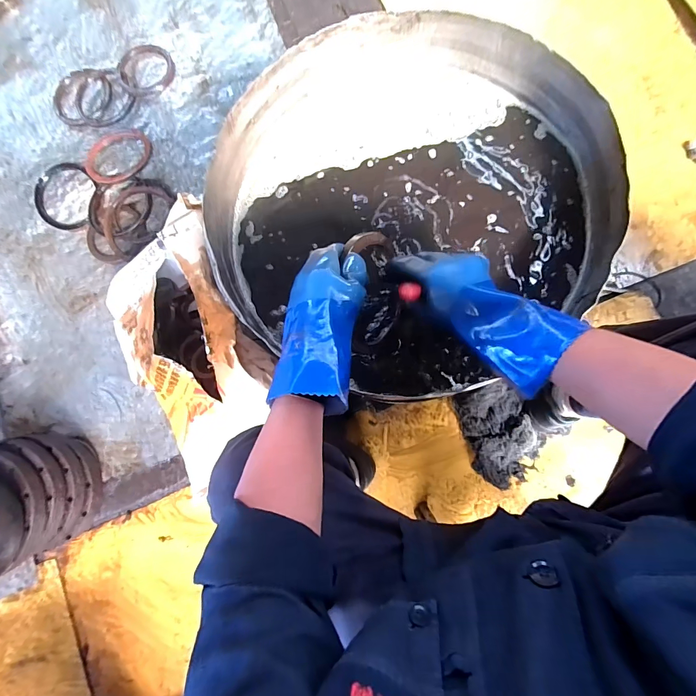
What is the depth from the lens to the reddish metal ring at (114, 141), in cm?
90.5
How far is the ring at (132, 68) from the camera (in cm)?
94.2
